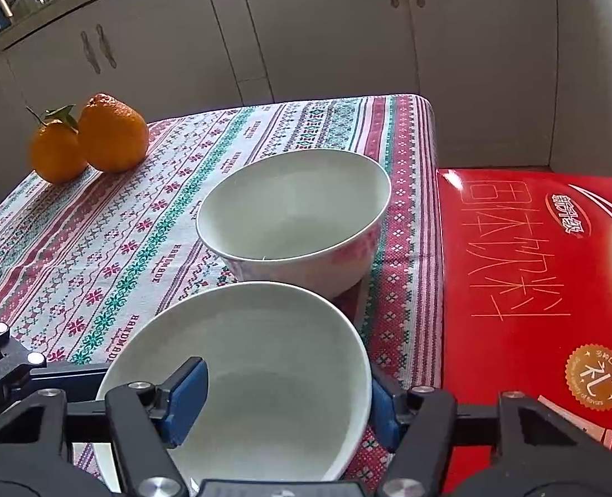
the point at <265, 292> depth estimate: 16cm
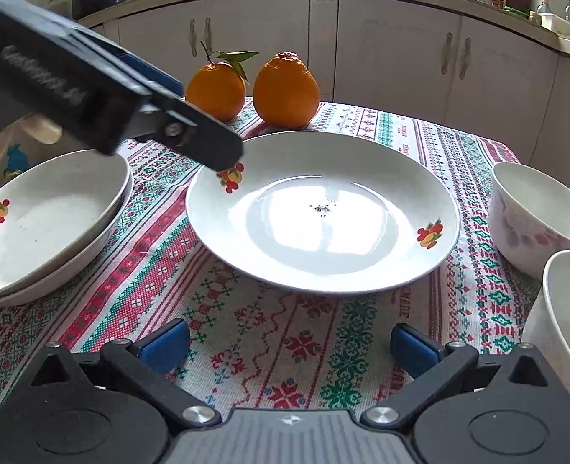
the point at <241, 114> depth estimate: 41cm
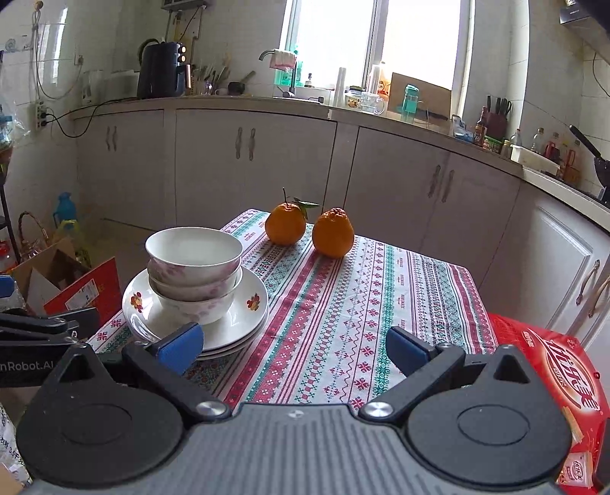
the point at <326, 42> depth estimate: 130cm
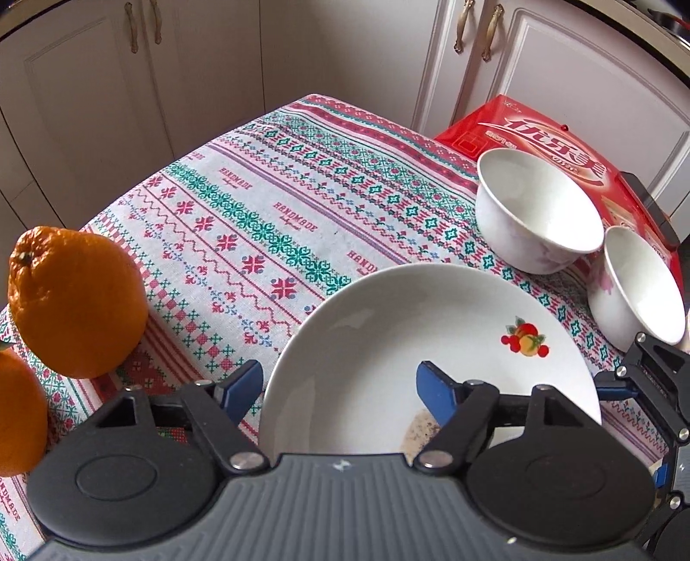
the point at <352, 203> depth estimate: 24cm
